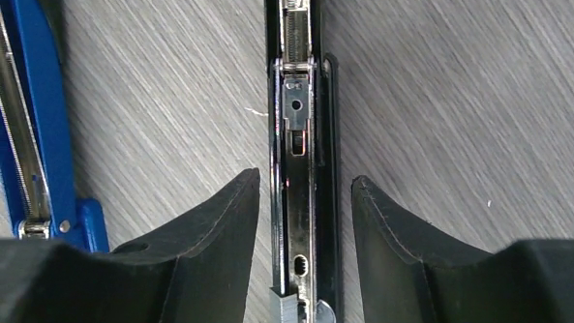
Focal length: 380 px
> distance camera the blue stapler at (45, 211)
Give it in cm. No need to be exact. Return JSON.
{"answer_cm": 18}
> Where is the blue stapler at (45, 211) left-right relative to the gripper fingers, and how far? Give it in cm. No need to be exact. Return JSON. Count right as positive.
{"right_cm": -13}
